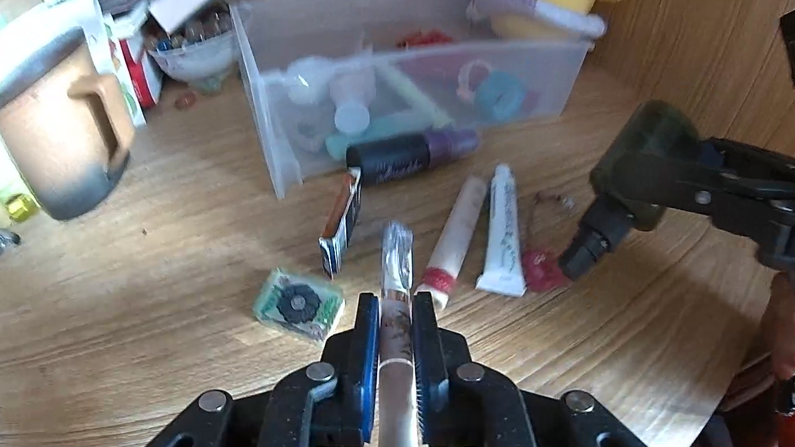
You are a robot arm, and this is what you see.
For a two-finger grasp, how wide is the purple tube at (392,159)?

2 cm

Q: distance between the white pen at (398,435) and the purple tube at (392,159)?

14 cm

Given the purple tube at (392,159) and the white pen at (398,435), return the one closer to the camera.

the white pen

